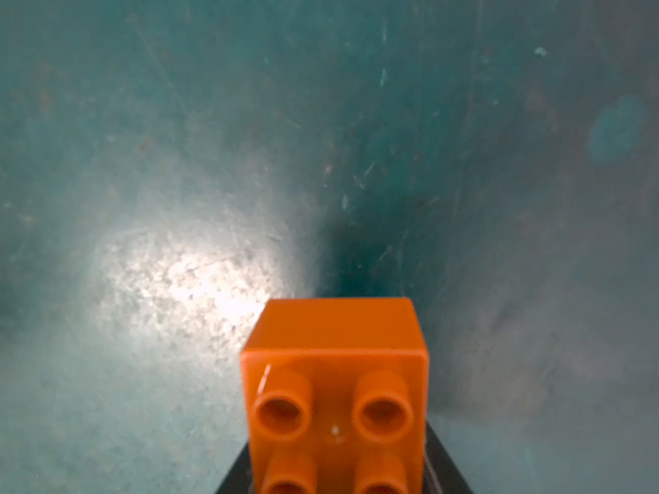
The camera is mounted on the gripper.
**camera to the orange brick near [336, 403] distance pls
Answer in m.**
0.06 m

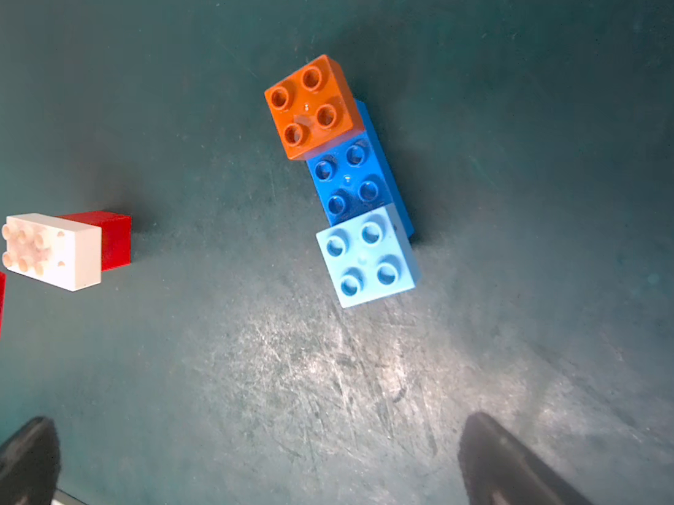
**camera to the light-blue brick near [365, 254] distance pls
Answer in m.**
0.18 m

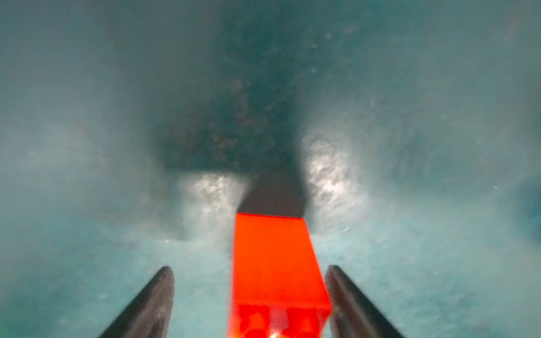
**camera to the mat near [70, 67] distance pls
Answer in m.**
0.07 m

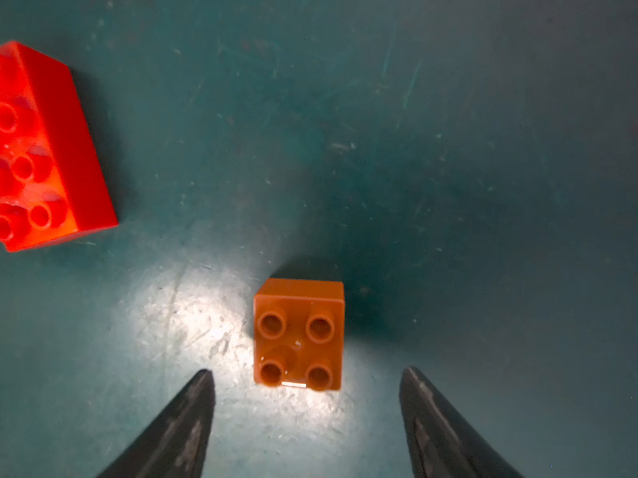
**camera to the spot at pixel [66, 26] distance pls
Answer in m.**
0.10 m

